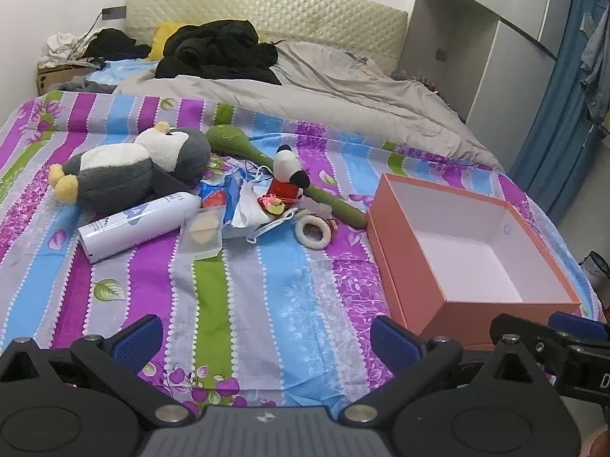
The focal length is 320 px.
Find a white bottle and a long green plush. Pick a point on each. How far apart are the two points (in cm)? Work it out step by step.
White bottle: at (140, 226), depth ≈ 47.5 cm
Long green plush: at (341, 209), depth ≈ 61.4 cm
Gap across the image ≈ 34.4 cm
Depth gap = 61.4 − 47.5 = 13.9 cm
Straight-line distance = √(gap across the image² + depth gap²) = √(34.4² + 13.9²) = 37.1 cm
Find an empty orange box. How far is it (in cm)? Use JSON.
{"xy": [470, 249], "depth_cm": 60.9}
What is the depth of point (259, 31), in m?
1.695
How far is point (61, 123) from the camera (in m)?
0.725
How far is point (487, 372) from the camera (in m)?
0.066
